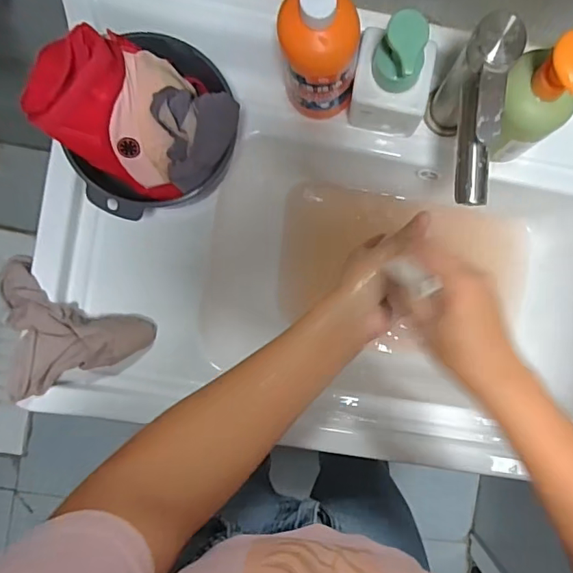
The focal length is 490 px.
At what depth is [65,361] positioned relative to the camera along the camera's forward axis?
1.731 ft

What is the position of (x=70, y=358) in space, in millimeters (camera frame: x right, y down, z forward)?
(-211, 76, 528)

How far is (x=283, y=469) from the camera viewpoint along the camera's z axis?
1.02 metres

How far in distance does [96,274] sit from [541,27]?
521 millimetres

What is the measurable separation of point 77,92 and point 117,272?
19.1 centimetres

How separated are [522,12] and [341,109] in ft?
0.64

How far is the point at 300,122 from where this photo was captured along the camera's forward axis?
22.55 inches

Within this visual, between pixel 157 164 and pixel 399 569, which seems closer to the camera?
pixel 399 569

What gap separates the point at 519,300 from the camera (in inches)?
25.41

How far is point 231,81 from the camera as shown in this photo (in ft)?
1.87

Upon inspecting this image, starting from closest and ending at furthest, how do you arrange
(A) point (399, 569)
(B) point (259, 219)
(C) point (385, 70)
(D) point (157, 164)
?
(A) point (399, 569) → (C) point (385, 70) → (D) point (157, 164) → (B) point (259, 219)

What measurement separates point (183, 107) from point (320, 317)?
0.26 m

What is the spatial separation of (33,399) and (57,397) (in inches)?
0.84

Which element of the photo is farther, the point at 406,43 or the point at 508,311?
the point at 508,311

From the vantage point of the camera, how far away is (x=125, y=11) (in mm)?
552

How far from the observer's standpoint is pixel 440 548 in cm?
119.9

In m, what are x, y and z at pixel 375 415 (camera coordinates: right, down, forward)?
(0.104, 0.147, 0.537)

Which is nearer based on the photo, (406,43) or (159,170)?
(406,43)

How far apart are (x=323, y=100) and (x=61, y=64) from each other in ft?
0.74

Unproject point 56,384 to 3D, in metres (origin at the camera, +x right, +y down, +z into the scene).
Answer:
(-0.232, 0.105, 0.543)

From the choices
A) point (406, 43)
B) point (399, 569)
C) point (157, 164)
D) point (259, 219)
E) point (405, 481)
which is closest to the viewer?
point (399, 569)

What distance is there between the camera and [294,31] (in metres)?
0.43

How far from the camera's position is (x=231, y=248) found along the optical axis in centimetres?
59.9
